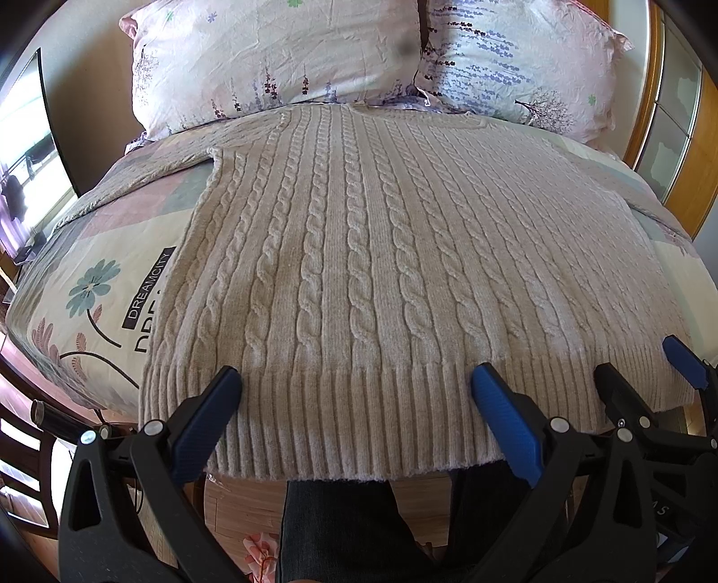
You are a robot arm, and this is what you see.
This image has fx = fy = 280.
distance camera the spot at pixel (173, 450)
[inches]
about 2.1in
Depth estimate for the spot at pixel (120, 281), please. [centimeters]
about 15.1cm
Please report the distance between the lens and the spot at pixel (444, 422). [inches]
about 3.9in
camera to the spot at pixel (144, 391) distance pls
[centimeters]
about 9.7cm
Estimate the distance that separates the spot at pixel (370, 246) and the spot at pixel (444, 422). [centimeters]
about 10.0cm
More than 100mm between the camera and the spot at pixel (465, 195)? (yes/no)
yes
